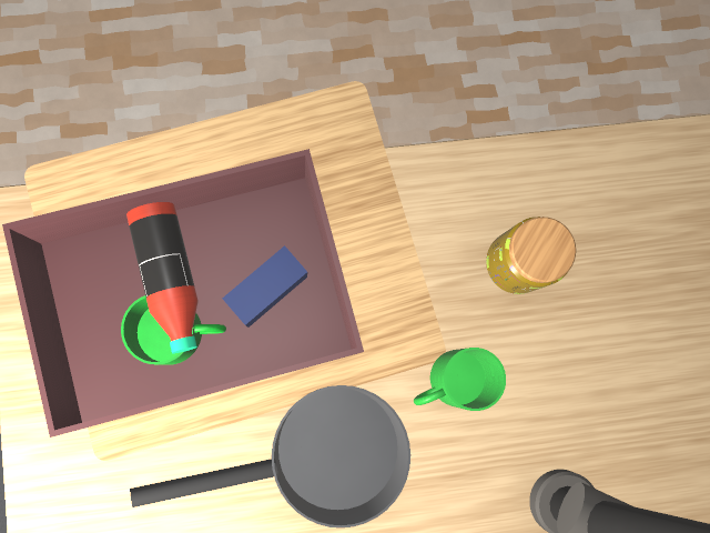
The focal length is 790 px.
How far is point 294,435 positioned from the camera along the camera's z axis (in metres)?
1.047

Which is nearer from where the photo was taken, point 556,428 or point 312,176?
point 312,176

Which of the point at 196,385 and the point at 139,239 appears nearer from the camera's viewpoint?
the point at 139,239

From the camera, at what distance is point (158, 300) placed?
0.920 meters

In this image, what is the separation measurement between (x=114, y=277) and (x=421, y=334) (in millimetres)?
422

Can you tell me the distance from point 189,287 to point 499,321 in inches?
16.91

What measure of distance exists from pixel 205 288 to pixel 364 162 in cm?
28.0

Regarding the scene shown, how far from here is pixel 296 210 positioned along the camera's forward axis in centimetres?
108.7

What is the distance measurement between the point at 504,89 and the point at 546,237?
1.195 m

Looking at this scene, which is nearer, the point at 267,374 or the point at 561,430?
the point at 267,374

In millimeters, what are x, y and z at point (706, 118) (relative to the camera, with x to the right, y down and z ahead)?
(512, -216, 1148)

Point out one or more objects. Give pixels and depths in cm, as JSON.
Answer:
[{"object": "jar", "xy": [530, 255], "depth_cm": 97.2}, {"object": "block", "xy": [265, 287], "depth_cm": 101.1}, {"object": "mug", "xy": [466, 380], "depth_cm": 107.1}, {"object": "pot", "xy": [320, 460], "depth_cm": 104.5}]

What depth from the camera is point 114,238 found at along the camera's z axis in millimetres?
1067

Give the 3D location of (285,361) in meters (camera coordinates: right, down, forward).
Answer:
(-0.093, 0.128, 1.060)

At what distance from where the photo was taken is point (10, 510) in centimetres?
101.7

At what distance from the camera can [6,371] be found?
103.9cm

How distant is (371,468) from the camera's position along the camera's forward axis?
1048 mm

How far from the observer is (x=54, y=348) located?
0.999 meters
